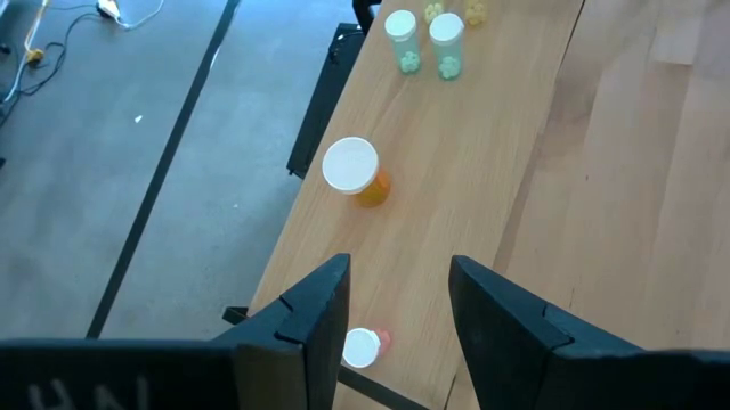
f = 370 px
Estimate depth: pixel (46,52). Measure in feet.
Answer:
6.5 feet.
please estimate depth for pixel (248,223)
Measure in feet.
Answer:
4.6 feet.
How much more distant from the viewpoint is pixel (86,21) than pixel (229,263), in feet?
Answer:
2.0 feet.
Could you estimate how far pixel (512,166) is from the camera, in feet?
Answer:
1.1 feet.
